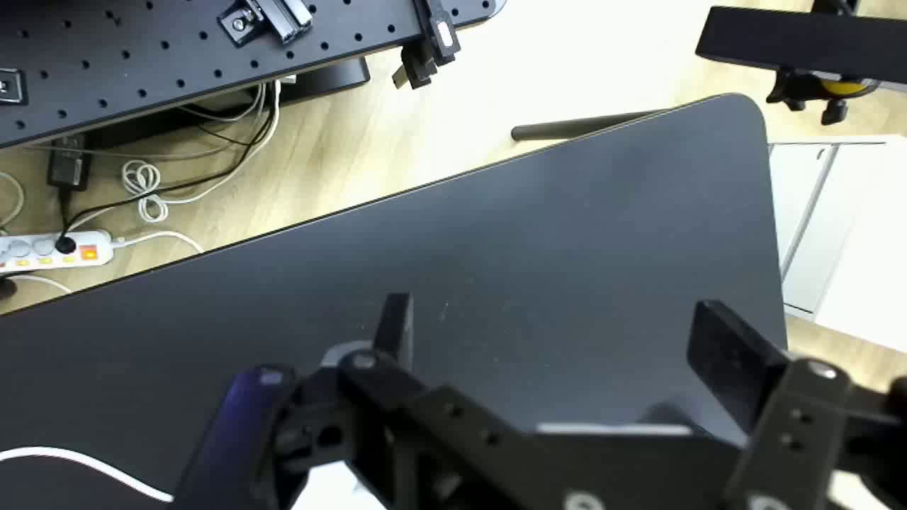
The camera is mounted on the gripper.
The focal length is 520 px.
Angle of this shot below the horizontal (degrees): 72
